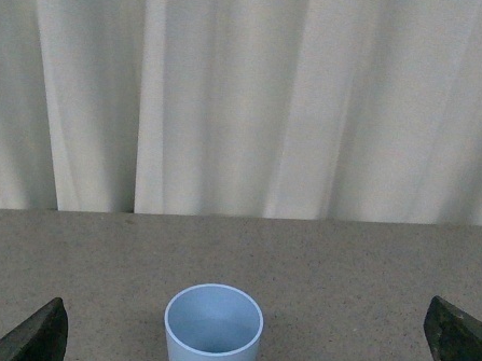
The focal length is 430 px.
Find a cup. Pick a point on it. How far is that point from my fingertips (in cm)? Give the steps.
Where the fingertips would meet: pixel (239, 313), depth ≈ 10.2 cm
Cup: pixel (215, 321), depth ≈ 38.9 cm
Ahead = object depth - fingertip depth = 38.9 - 10.2 = 28.7 cm
Right of the fingertips ≈ 0.3 cm
Down from the fingertips ≈ 6.8 cm
Distance = sqrt(ahead^2 + right^2 + down^2) = sqrt(28.7^2 + 0.3^2 + 6.8^2) = 29.5 cm
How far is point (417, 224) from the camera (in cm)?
66.6
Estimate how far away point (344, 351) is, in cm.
44.3
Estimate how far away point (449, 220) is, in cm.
68.2
